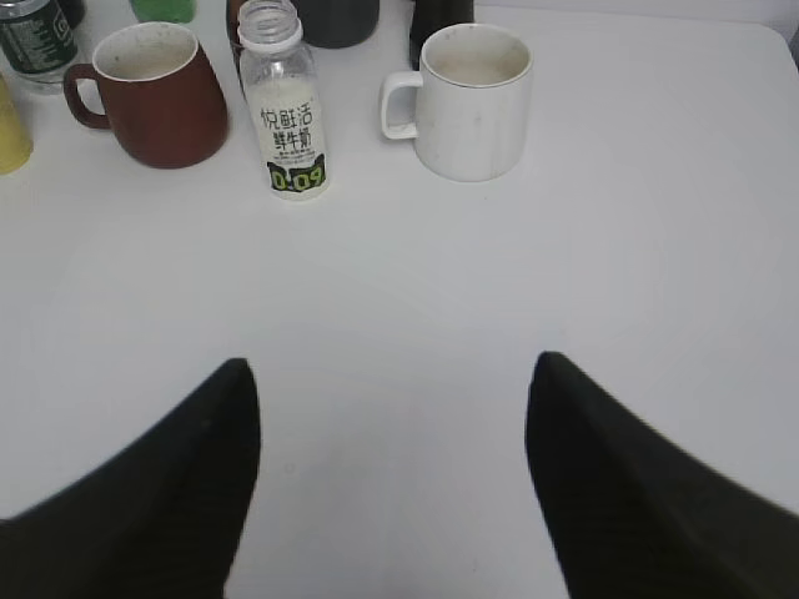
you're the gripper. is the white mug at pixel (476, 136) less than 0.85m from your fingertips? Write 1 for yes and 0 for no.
1

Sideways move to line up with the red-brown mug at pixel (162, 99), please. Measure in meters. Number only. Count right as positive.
-0.159

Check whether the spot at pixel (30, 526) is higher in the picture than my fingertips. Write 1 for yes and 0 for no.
0

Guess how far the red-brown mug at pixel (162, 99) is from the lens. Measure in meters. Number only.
0.439

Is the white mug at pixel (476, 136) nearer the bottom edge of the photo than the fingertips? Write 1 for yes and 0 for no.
0

